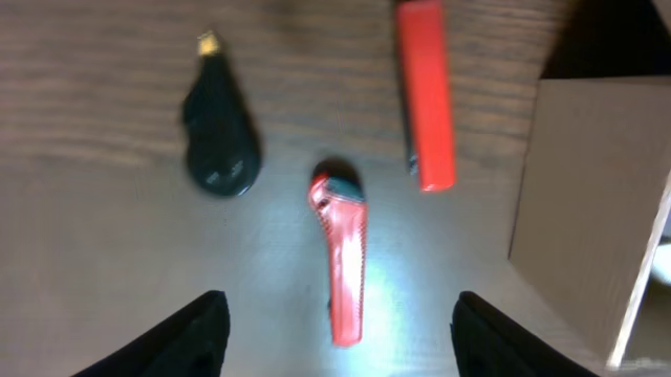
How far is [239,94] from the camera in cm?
21.3

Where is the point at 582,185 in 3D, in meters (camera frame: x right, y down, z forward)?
(0.128, -0.002, 0.177)

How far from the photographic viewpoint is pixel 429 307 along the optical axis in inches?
10.69

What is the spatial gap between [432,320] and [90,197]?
271mm

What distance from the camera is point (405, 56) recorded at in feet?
0.591

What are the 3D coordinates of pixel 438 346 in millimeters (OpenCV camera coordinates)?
(85, 132, 285)

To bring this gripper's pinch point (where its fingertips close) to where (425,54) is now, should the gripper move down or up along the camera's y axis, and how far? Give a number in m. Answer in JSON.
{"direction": "up", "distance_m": 0.103}

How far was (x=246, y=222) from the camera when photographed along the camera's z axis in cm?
24.2

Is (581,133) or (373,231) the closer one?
(581,133)

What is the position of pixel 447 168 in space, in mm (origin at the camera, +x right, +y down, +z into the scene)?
(61, -12, 191)

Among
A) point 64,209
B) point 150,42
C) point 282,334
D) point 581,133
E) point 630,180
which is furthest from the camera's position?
point 282,334

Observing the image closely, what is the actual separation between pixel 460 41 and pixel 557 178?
100 millimetres

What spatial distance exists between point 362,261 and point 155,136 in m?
0.161

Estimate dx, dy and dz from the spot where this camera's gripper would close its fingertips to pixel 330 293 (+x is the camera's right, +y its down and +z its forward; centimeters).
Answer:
(-0.5, 4.4, 15.7)

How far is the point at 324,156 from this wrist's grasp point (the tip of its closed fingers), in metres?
0.144

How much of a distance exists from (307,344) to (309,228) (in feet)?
0.346

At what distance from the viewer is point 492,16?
0.202m

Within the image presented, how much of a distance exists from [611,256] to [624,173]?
0.128ft

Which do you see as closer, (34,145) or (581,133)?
(581,133)

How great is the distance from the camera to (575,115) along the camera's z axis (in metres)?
0.183

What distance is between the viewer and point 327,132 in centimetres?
22.3

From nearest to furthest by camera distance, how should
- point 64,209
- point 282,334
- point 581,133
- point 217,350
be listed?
1. point 217,350
2. point 581,133
3. point 64,209
4. point 282,334

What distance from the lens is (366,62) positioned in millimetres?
209

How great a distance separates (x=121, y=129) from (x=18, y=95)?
62 millimetres

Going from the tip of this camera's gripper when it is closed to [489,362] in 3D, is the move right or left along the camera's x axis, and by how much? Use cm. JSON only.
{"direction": "right", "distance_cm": 3.4}

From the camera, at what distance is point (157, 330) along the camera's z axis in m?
0.069

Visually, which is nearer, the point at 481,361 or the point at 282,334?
the point at 481,361
